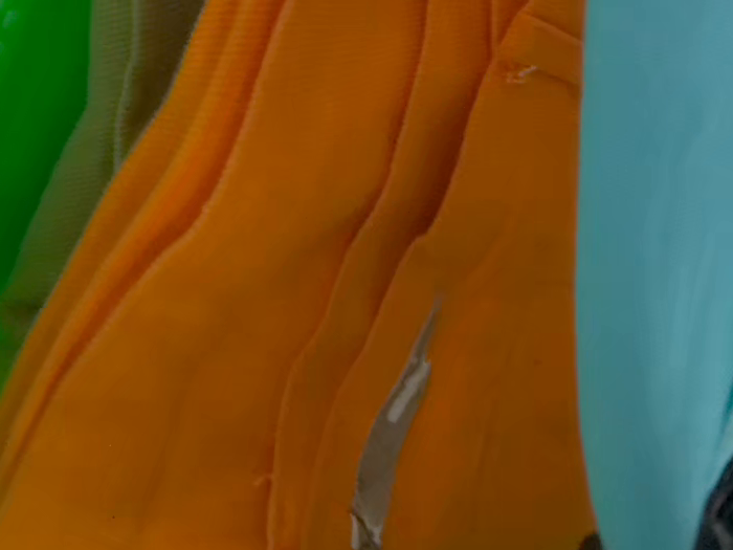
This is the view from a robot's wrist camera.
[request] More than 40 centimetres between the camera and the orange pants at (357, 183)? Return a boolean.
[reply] False
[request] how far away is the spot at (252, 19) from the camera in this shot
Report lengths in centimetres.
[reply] About 15.2 centimetres.
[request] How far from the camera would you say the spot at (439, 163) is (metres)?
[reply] Looks like 0.182 metres.
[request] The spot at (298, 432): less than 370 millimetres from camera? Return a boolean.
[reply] True
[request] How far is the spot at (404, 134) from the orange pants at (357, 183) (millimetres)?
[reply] Best guess: 15 millimetres.
